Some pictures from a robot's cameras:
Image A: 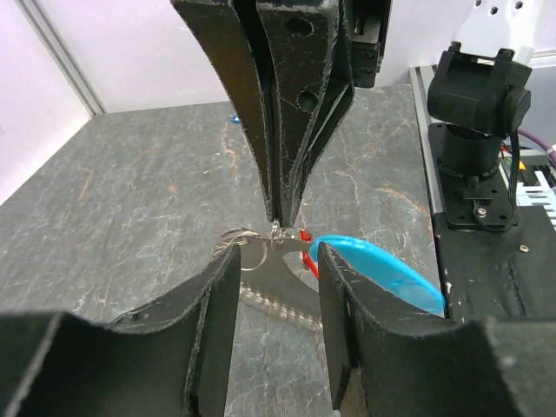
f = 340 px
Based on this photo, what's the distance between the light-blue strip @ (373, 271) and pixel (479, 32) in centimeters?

Approx. 26.5 cm.

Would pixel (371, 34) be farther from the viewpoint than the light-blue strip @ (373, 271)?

No.

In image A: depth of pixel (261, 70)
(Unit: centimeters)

Approx. 12.2 cm.

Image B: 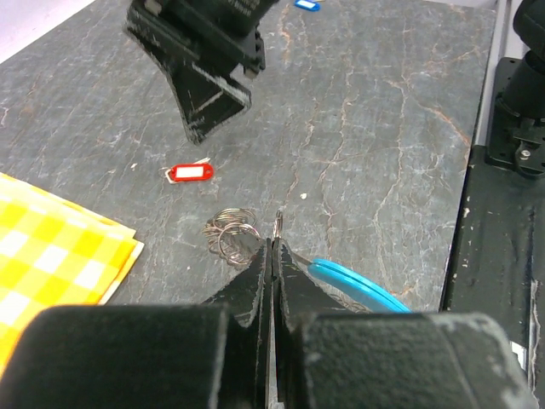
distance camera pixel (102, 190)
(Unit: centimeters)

Approx. 37.2 cm.

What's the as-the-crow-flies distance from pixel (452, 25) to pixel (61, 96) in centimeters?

Approx. 59.9 cm.

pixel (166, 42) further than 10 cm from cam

Yes.

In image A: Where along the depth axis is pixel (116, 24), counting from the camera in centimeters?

Approx. 68.1 cm.

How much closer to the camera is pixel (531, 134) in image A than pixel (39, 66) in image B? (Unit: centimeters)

8.9 cm.

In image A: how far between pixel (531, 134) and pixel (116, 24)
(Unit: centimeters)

Approx. 75.2 cm.

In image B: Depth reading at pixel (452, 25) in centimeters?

Approx. 51.9 cm.

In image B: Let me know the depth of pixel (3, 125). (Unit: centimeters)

Approx. 44.4 cm.

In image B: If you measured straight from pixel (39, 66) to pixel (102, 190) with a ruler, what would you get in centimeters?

Approx. 30.6 cm.

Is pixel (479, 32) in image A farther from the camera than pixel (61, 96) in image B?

No.

